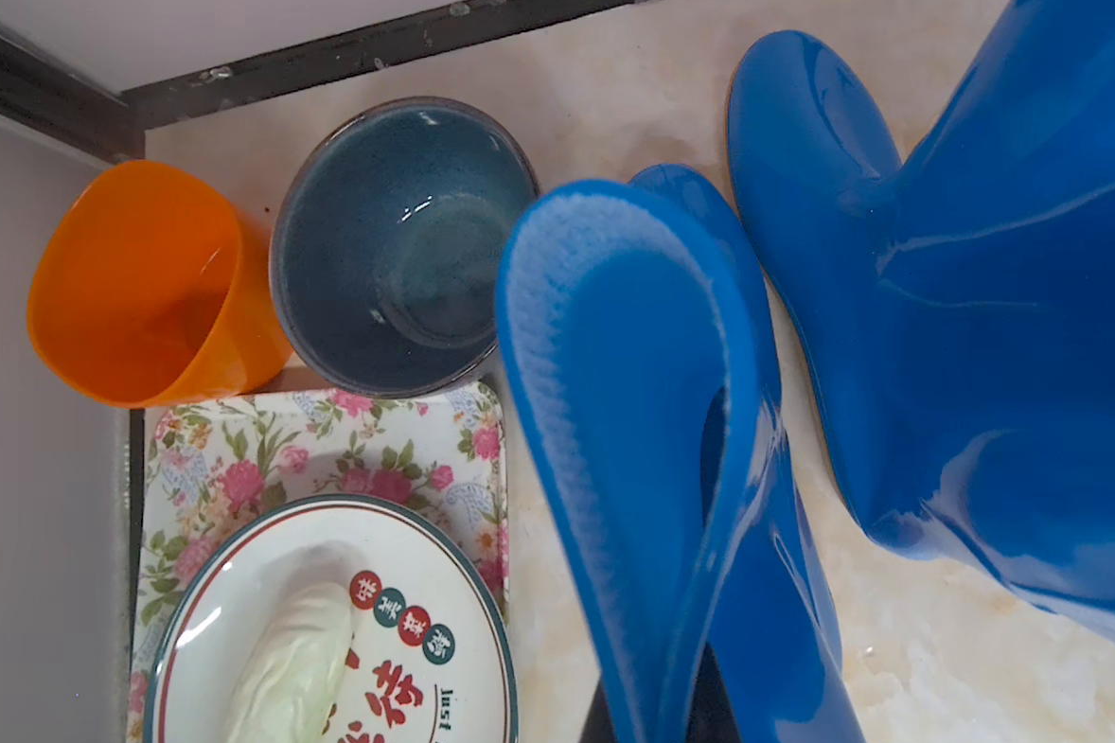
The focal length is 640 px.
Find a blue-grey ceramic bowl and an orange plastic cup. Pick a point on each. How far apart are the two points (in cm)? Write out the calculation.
Blue-grey ceramic bowl: pixel (408, 197), depth ≈ 34.3 cm
Orange plastic cup: pixel (150, 303), depth ≈ 35.8 cm
Offset in the image plane ≈ 16.1 cm
Depth offset = 35.8 - 34.3 = 1.5 cm
Total distance = √(offset in the image plane² + depth offset²) = √(16.1² + 1.5²) = 16.2 cm
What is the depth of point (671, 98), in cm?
36.4
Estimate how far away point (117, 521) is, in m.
0.41
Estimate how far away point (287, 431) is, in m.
0.36
